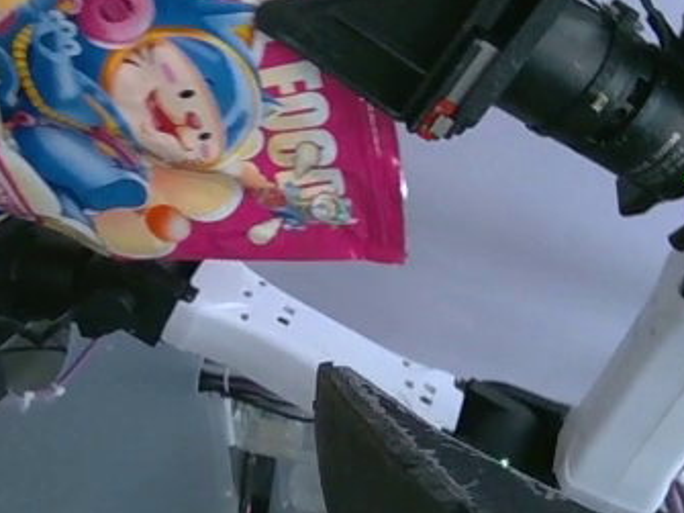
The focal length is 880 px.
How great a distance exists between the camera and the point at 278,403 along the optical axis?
99.6 centimetres

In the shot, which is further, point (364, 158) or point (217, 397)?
point (217, 397)

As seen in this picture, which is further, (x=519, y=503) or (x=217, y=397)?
(x=217, y=397)

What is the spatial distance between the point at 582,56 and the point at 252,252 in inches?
8.10

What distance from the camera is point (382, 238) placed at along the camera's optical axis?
48.5 centimetres

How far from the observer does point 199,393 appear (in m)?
0.970

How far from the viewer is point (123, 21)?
1.364 ft

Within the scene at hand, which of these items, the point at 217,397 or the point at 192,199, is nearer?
the point at 192,199

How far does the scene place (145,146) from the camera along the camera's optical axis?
1.526 ft

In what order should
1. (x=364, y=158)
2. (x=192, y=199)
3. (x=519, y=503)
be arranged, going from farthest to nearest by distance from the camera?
(x=192, y=199) → (x=364, y=158) → (x=519, y=503)

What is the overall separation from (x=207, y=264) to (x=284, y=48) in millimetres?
220

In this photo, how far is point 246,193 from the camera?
477mm

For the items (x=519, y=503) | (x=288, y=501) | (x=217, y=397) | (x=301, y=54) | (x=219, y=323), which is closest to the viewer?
(x=519, y=503)

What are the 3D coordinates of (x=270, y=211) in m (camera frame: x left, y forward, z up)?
(0.040, 0.483, 0.025)

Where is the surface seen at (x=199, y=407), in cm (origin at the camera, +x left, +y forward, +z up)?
(16.1, 97.4, -16.9)

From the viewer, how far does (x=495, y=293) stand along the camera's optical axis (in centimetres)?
88.0

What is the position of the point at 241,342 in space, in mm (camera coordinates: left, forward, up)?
(68, 585, -57)

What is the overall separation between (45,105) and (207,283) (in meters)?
0.177

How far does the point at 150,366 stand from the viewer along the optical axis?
85.7 cm

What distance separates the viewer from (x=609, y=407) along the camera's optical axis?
0.534 meters

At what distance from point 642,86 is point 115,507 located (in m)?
0.617

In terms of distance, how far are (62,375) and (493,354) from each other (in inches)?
17.27

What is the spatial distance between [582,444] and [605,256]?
1.025 ft
